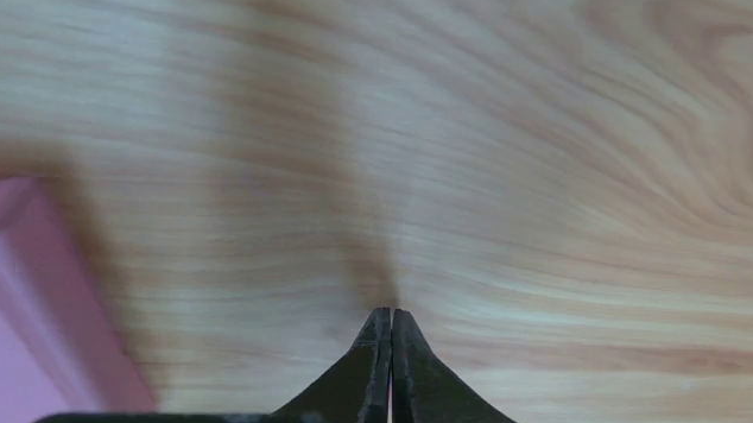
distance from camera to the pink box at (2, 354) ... 10.3 centimetres
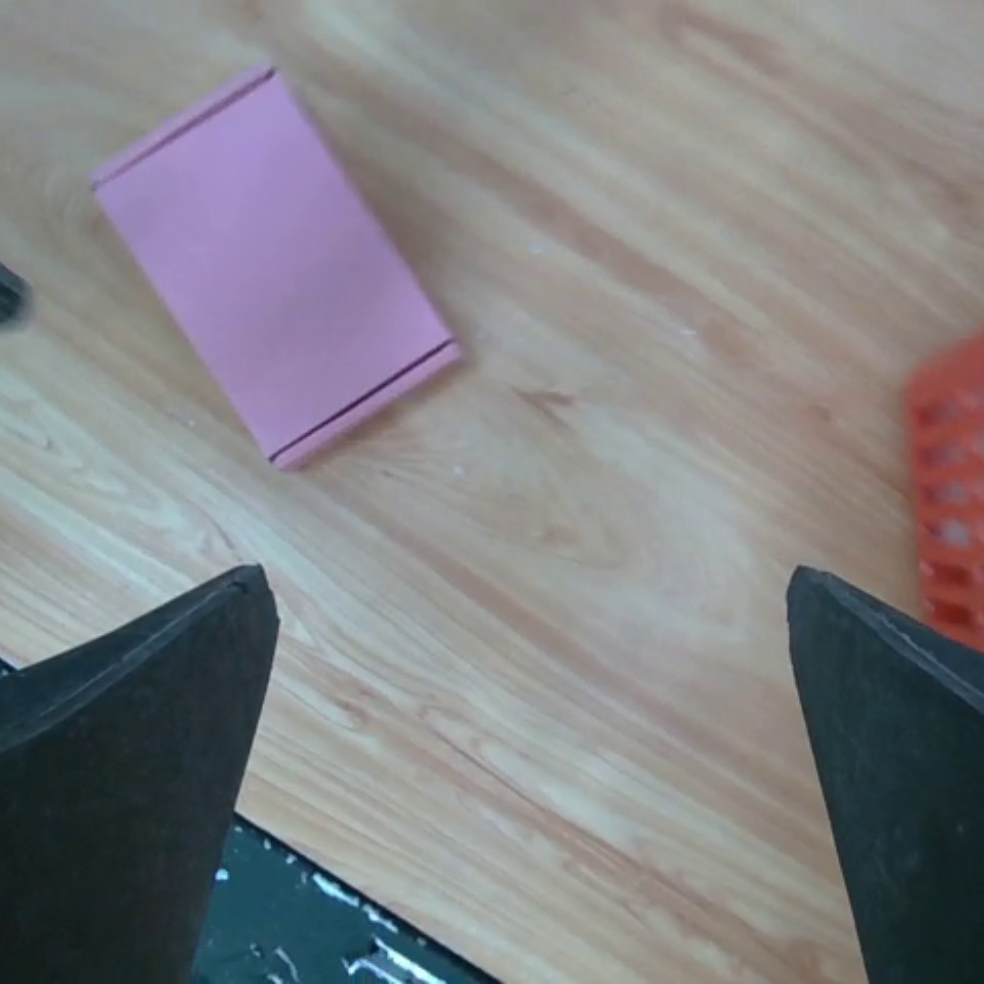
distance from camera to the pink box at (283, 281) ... 32.6 centimetres
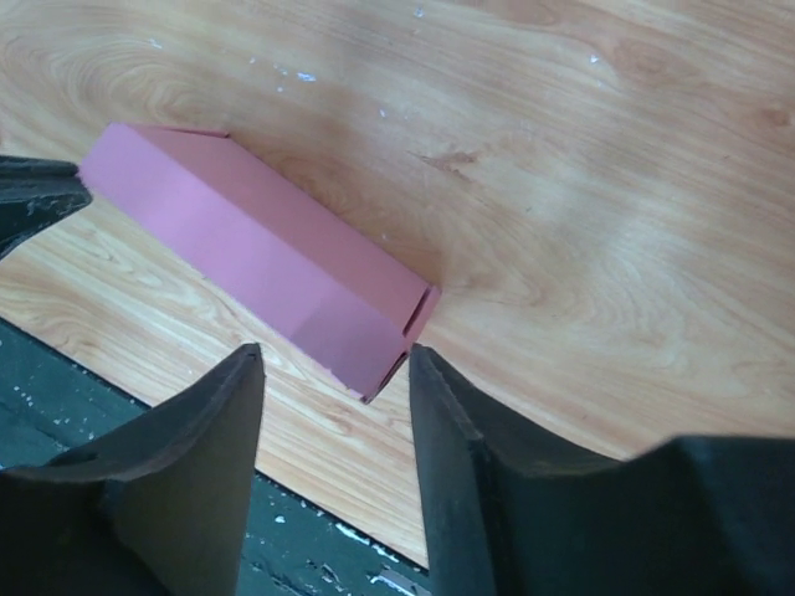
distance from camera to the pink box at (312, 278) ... 16.6 centimetres
